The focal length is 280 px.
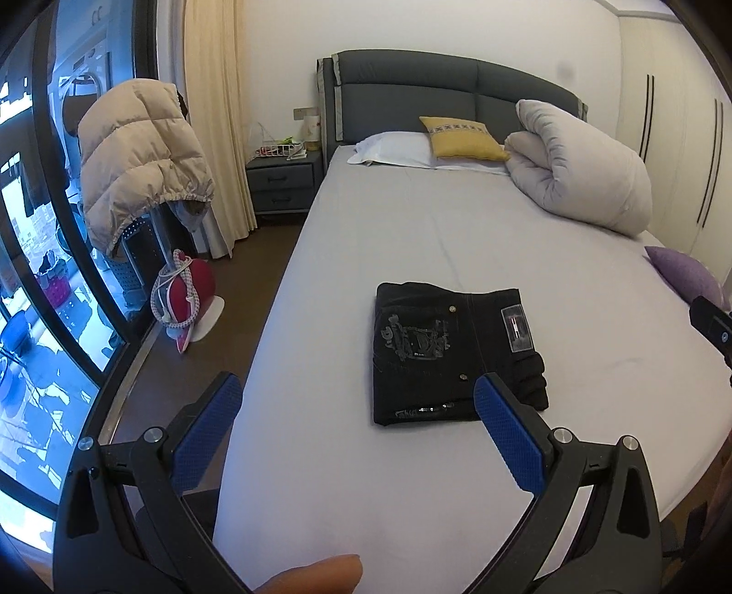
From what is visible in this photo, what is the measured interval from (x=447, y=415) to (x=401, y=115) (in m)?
1.802

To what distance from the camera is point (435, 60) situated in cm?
128.9

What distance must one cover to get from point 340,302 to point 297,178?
1352 millimetres

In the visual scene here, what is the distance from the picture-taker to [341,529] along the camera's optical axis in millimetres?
204

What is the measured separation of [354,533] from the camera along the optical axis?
20.1 cm

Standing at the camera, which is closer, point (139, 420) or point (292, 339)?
point (292, 339)

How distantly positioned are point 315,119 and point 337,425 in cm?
192.3

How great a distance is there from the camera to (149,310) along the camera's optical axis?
1203mm

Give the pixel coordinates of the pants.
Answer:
[452, 352]

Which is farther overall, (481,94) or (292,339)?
(481,94)

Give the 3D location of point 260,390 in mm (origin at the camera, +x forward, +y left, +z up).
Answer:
(333, 128, -117)

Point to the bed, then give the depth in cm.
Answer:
(411, 228), 67.5 cm

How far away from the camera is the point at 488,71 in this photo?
1.290 metres

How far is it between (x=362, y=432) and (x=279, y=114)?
2.044m

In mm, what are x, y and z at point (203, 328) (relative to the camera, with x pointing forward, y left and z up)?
(1185, 740, -138)

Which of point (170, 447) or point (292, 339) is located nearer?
point (170, 447)

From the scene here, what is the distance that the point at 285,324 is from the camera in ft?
1.398

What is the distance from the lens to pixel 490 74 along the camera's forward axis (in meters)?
1.304

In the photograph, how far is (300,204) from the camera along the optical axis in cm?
167.4
